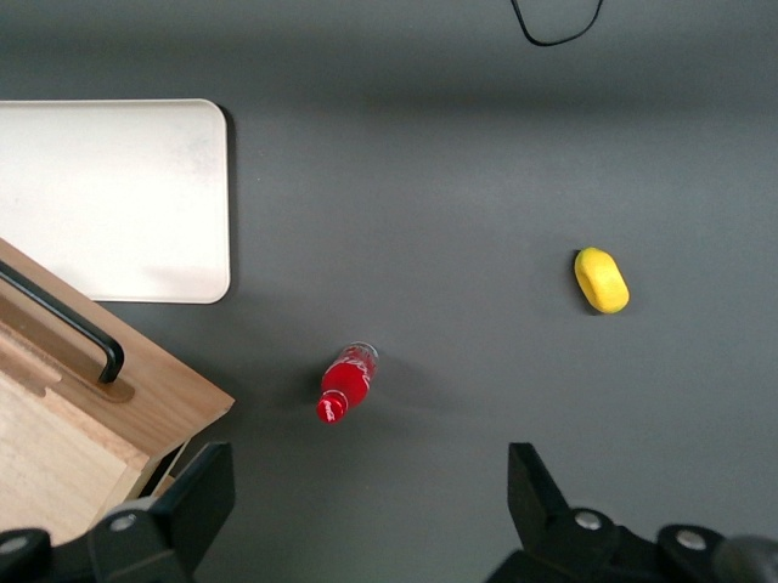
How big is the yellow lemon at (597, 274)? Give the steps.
True size ≈ 8.6 cm
Endpoints: (585, 249), (616, 312)
Apparent size = √((616 − 585)² + (312 − 249)²) = 70 px
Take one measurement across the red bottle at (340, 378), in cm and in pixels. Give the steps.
True size ≈ 5.2 cm
Endpoints: (328, 368), (364, 397)
Apparent size = √((364 − 328)² + (397 − 368)²) = 46 px
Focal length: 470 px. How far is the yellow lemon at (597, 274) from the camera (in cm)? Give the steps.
Depth = focal length × true size / apparent size = 470 × 8.6 / 70 = 57.7 cm
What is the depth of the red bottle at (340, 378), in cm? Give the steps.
Depth = focal length × true size / apparent size = 470 × 5.2 / 46 = 53.1 cm
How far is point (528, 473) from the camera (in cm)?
11.8
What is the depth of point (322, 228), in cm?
62.4
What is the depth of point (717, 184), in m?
0.586
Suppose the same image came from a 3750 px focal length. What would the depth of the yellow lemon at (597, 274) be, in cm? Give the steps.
Depth = focal length × true size / apparent size = 3750 × 8.6 / 70 = 460.7 cm
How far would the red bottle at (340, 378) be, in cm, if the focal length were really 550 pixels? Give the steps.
Depth = focal length × true size / apparent size = 550 × 5.2 / 46 = 62.2 cm
